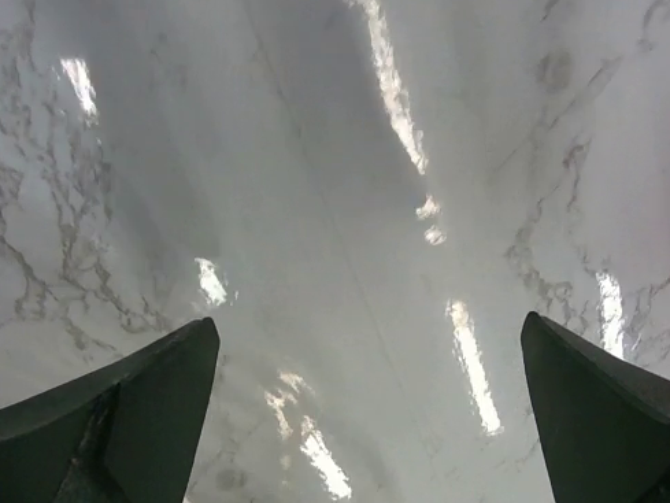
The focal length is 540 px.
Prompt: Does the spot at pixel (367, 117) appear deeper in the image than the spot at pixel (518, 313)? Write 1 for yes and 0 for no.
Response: 0

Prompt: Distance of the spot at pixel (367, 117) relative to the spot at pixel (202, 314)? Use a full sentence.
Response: The Euclidean distance from the spot at pixel (202, 314) to the spot at pixel (367, 117) measures 8.4 centimetres.

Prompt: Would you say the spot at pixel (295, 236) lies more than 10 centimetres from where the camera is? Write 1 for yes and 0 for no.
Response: 1

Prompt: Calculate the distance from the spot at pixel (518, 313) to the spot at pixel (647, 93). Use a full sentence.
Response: Taking depth into account, the spot at pixel (518, 313) and the spot at pixel (647, 93) are 9.0 centimetres apart.

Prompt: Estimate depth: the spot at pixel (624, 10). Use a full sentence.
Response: The photo places the spot at pixel (624, 10) at a depth of 15.7 centimetres.

